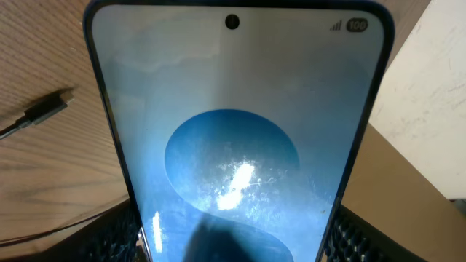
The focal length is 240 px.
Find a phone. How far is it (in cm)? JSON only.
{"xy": [238, 81], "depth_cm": 6.8}
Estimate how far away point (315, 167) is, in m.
0.079
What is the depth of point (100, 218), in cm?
7.5
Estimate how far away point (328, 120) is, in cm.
7.1
